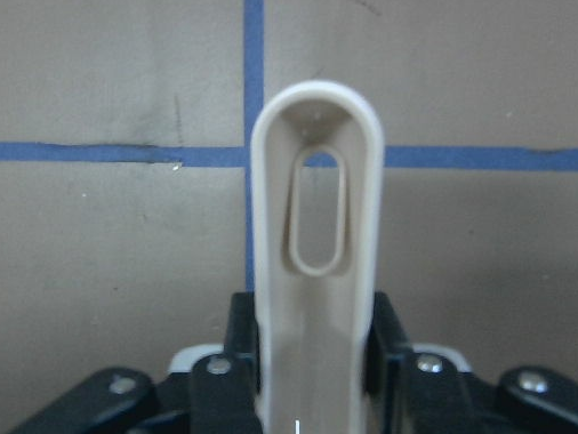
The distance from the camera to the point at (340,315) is 6.2 inches.
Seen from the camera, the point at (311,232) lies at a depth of 10.2 inches.
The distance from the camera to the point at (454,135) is 9.6 inches.
